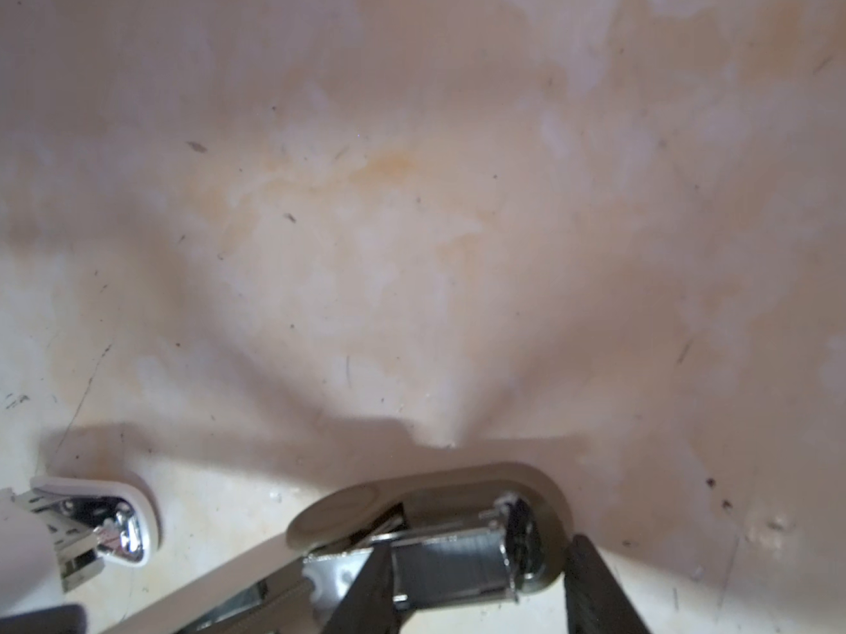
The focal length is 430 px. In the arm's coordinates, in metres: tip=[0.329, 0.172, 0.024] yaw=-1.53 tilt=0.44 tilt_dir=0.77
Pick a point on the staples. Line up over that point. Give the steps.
Staples: at (451, 564)
Where the gripper would land: (472, 569)
Error right in the image ≈ -0.003 m
Error up in the image ≈ 0.002 m
Image right, in the arm's axes = (cos(yaw), sin(yaw)) = (cos(-1.53), sin(-1.53)) = (0.041, -0.999)
Image up, in the arm's axes = (-sin(yaw), cos(yaw)) = (0.999, 0.041)
Move = error right × image right + error up × image up = -0.003 × (0.041, -0.999) + 0.002 × (0.999, 0.041) = (0.002, 0.003) m
Goal = tip + move = (0.329, 0.172) + (0.002, 0.003) = (0.331, 0.175) m
Distance to move = √(0.002² + 0.003²) = 0.004 m
Already lined up (within 0.02 m)? 0.004 < 0.02, so yes
